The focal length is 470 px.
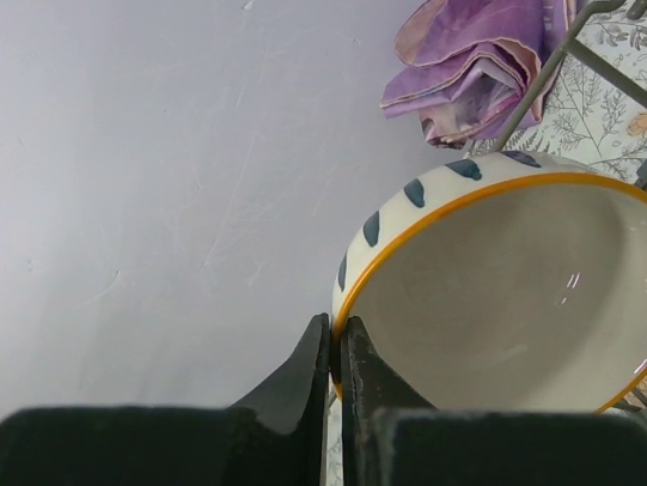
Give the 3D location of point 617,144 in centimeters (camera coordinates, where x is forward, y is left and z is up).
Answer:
(34.3, -22.1, 7.4)

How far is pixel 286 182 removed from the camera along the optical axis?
583 millimetres

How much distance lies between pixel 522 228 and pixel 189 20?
0.448 metres

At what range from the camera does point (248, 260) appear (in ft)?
2.058

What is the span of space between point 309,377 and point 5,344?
2.347 feet

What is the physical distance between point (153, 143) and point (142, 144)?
0.040ft

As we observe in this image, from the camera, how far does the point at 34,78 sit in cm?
49.8

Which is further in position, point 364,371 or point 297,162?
point 297,162

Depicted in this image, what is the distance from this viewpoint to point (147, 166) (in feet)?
1.819

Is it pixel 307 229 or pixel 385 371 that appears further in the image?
pixel 307 229

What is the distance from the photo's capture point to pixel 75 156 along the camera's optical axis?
54.0cm

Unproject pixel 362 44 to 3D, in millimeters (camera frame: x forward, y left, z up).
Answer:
(518, -44, 217)

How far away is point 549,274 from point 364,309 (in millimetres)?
71

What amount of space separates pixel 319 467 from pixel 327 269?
0.593 meters

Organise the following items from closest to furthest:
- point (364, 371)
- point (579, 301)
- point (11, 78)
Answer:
point (364, 371) → point (579, 301) → point (11, 78)

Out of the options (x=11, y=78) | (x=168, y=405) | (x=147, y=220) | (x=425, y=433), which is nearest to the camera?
(x=425, y=433)

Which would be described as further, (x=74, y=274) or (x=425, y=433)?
(x=74, y=274)

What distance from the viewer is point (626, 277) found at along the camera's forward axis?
0.156m

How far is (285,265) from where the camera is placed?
0.637m

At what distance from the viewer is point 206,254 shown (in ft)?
2.023

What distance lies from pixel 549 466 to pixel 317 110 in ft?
1.782

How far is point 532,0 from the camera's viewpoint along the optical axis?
1.446 ft

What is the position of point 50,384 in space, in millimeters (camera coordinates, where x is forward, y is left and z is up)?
(687, 400, -208)
